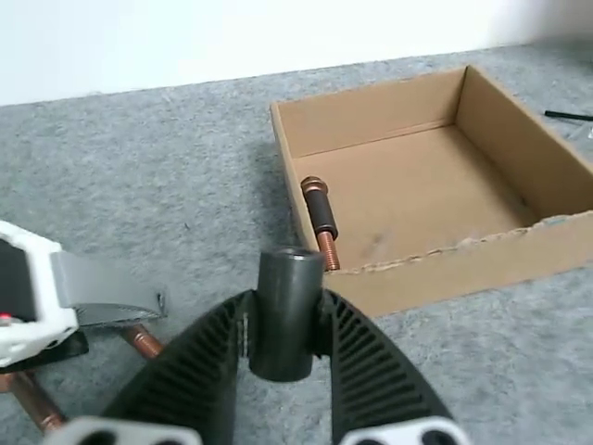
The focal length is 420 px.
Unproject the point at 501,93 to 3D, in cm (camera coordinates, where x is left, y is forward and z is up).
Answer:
(-12.7, 27.4, 8.5)

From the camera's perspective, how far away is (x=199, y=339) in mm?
97

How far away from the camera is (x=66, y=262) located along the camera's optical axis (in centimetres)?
16.4

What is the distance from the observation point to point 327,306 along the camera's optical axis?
0.367ft

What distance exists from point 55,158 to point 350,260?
0.276m

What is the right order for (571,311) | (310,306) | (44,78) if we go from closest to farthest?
(310,306) → (571,311) → (44,78)

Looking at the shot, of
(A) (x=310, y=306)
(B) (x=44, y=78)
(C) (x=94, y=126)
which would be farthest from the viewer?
(B) (x=44, y=78)

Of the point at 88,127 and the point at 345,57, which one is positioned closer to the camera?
the point at 88,127

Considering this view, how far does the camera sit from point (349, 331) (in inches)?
4.09

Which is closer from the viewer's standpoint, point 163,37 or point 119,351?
point 119,351

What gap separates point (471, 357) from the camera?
0.203 metres

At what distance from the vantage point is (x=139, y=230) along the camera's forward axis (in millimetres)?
286

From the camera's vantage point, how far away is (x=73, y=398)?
0.674 feet

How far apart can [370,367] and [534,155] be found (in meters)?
0.218

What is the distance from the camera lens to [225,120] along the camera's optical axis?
1.241ft

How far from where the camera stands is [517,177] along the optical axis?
275 millimetres

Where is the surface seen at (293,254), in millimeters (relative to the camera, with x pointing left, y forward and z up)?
(4, 109, -8)

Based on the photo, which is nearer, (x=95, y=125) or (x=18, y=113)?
(x=95, y=125)

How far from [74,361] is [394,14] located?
0.391m

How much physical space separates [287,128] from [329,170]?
43mm

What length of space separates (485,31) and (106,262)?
409 millimetres

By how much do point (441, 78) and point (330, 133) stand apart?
0.294ft

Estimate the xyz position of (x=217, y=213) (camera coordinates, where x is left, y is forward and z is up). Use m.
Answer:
(0.063, 0.291, 0.007)
